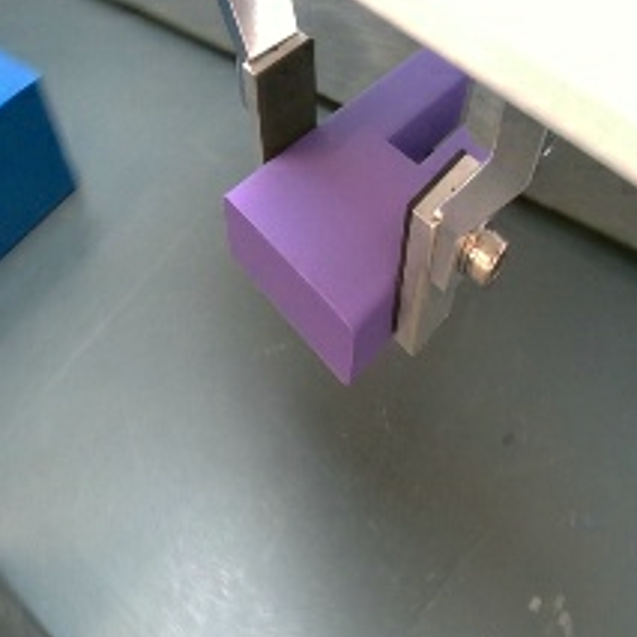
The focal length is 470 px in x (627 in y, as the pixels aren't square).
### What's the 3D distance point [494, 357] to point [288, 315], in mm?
116 mm.

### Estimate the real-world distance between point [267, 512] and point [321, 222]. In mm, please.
90 mm.

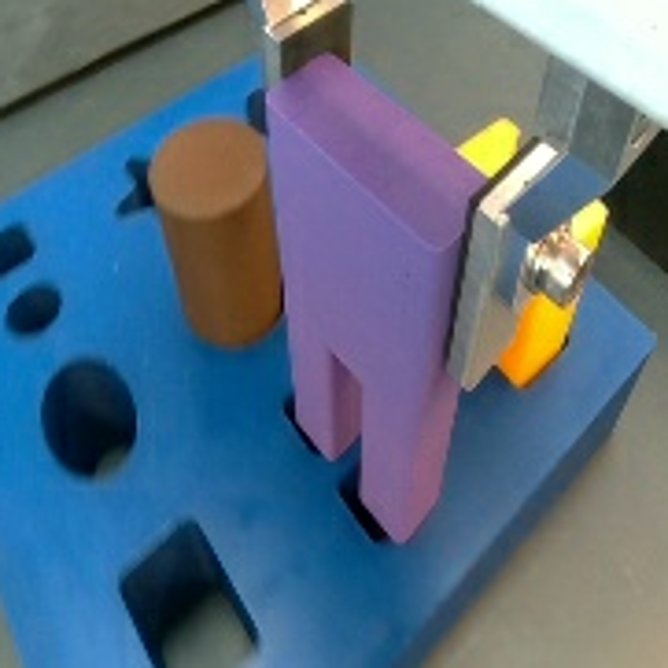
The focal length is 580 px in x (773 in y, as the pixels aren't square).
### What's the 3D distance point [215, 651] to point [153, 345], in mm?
92 mm.

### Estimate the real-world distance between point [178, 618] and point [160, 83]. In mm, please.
282 mm.

